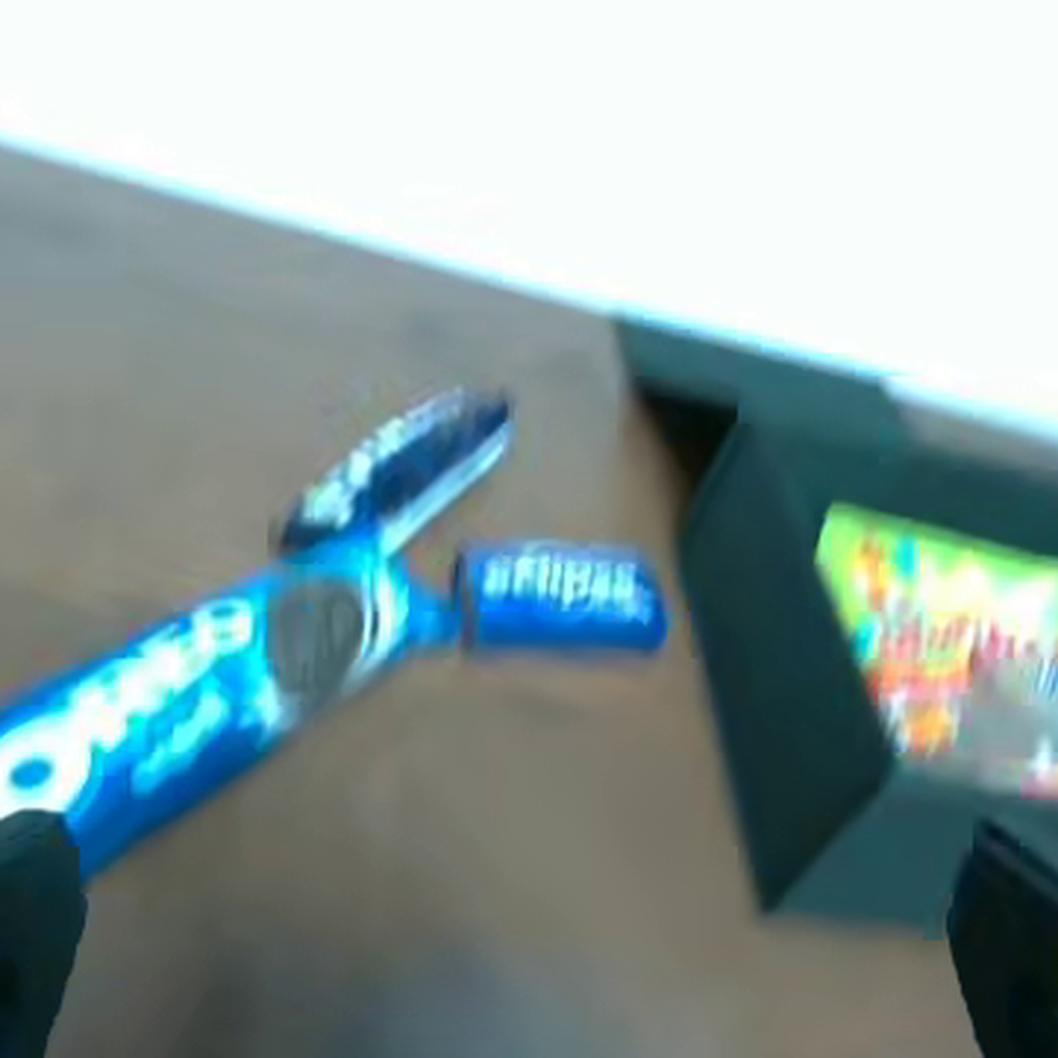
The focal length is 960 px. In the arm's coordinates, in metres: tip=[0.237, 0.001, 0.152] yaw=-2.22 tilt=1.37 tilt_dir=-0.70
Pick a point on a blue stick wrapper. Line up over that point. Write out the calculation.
Blue stick wrapper: pixel (113, 747)
Spot straight below the gripper: below the image
Offset right in the image ~ -0.066 m
Offset up in the image ~ 0.099 m
Image right, in the arm's axes = (cos(yaw), sin(yaw)) = (cos(-2.22), sin(-2.22)) = (-0.605, -0.797)
Image up, in the arm's axes = (-sin(yaw), cos(yaw)) = (0.797, -0.605)
Move = offset right * image right + offset up * image up = -0.066 * (-0.605, -0.797) + 0.099 * (0.797, -0.605) = (0.119, -0.007) m
New position = tip + move = (0.237, 0.001) + (0.119, -0.007) = (0.356, -0.006) m
Distance to move = sqrt(0.119**2 + (-0.007)**2) = 0.119 m
Lined up before moving (within 0.02 m)? 0.119 >= 0.02, so no
